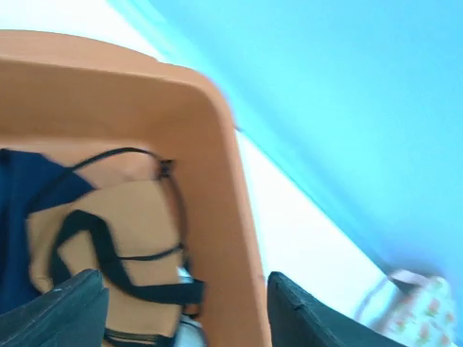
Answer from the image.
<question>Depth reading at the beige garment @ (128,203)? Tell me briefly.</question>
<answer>Estimated at 33.9 cm.</answer>
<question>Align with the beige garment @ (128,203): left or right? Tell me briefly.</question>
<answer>The beige garment @ (128,203)? left.</answer>
